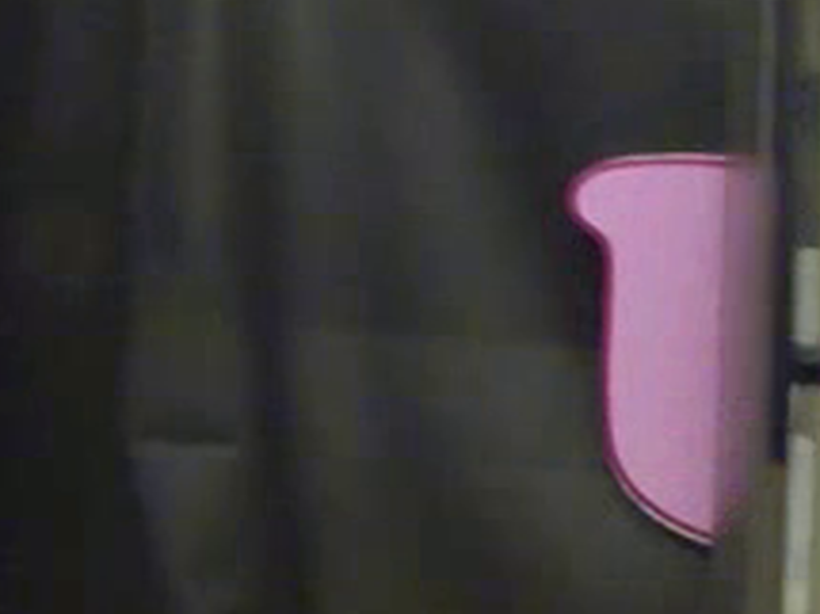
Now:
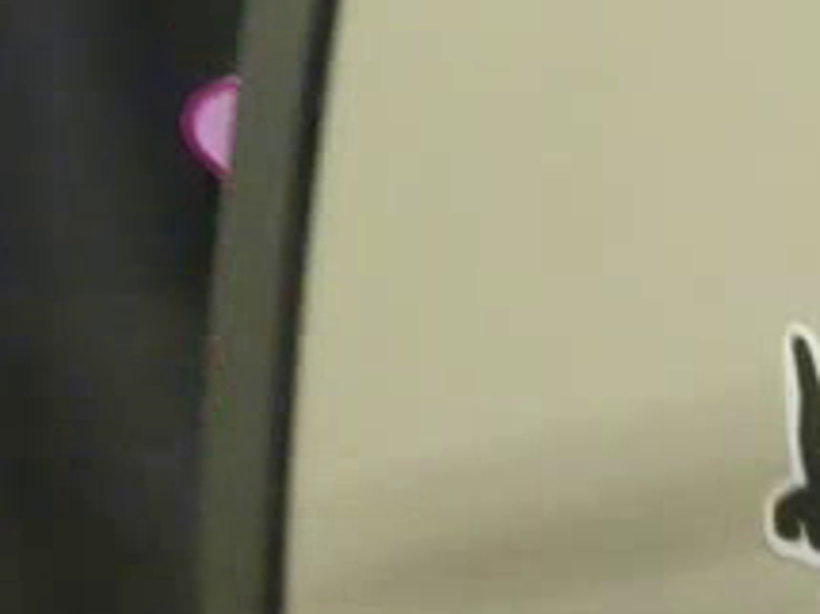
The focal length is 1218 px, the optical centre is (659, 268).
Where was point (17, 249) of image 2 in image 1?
[432, 309]
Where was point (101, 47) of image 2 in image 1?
[483, 147]
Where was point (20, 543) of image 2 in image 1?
[435, 554]
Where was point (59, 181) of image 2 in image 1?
[465, 252]
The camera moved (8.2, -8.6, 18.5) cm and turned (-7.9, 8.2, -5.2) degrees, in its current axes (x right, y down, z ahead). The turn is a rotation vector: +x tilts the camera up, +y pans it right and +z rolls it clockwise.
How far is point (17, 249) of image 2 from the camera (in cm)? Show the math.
In image 1: (432, 309)
Lens distortion: too large to triangulate
Depth ≈ 59.8 cm
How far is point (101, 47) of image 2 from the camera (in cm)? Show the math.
In image 1: (483, 147)
Lens distortion: too large to triangulate
Depth ≈ 59.0 cm
